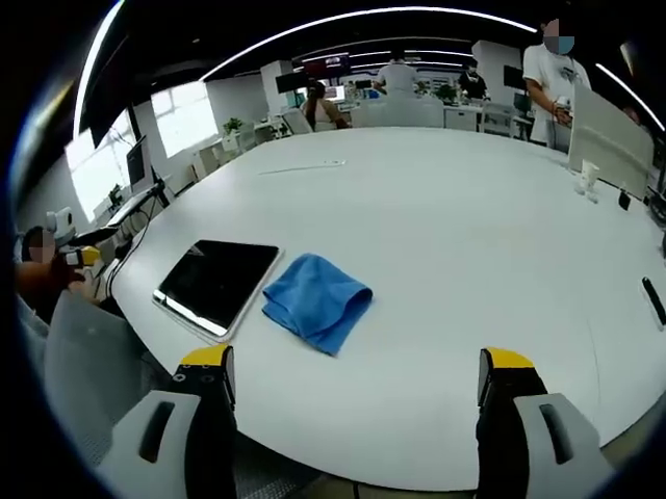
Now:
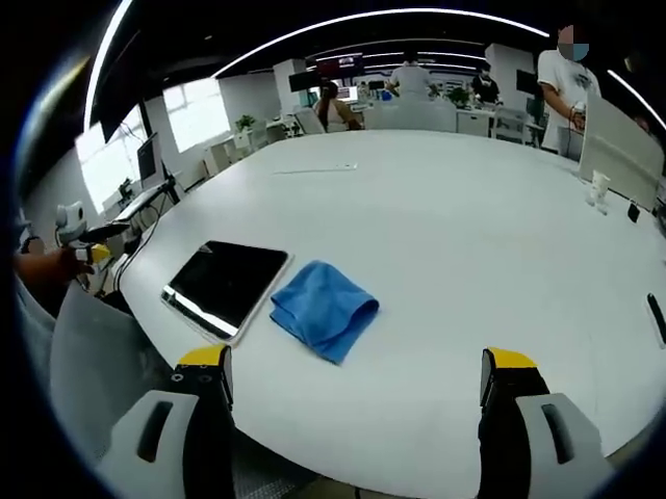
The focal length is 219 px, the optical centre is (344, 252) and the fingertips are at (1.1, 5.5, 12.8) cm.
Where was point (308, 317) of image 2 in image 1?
[300, 310]
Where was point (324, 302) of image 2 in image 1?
[316, 295]
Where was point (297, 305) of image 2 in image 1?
[288, 298]
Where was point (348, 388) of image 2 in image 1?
[344, 381]
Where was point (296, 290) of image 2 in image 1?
[287, 284]
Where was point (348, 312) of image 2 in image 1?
[341, 302]
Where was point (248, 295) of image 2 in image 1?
[239, 293]
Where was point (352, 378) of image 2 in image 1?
[348, 371]
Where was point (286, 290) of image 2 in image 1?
[278, 283]
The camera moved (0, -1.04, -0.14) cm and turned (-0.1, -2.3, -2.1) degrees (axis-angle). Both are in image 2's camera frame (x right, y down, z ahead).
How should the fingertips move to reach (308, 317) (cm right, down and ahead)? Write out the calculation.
In image 1: (300, 310)
Lens distortion: small
Without the rotation = (300, 310) rotated by (0.1, 2.3, 2.1) degrees = (307, 308)
Disparity in y = 308 − 317 = -9 px, too small to triangulate
Estimated depth ≈ 20.4 cm
Right of the camera ≈ -3.5 cm
Down from the camera ≈ 6.3 cm
Offset = (right, down, depth) − fingertips = (-3.5, 6.3, 20.4) − (1.1, 5.5, 12.8) = (-4.6, 0.8, 7.6) cm
Between the fingers? no
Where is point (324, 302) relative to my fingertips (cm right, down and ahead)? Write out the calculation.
In image 1: (316, 295)
Lens distortion: small
Without the rotation = (316, 295) rotated by (0.1, 2.3, 2.1) degrees = (323, 294)
Disparity in y = 294 − 302 = -8 px, too small to triangulate
Estimated depth ≈ 22.1 cm
Right of the camera = (x − centre x) × depth ÷ focal length = (324 − 344) × 22.1 ÷ 219 = -2.0 cm
Down from the camera = (y − centre y) × depth ÷ focal length = (302 − 252) × 22.1 ÷ 219 = 5.0 cm
Offset = (right, down, depth) − fingertips = (-2.0, 5.0, 22.1) − (1.1, 5.5, 12.8) = (-3.1, -0.5, 9.3) cm
Between the fingers? no
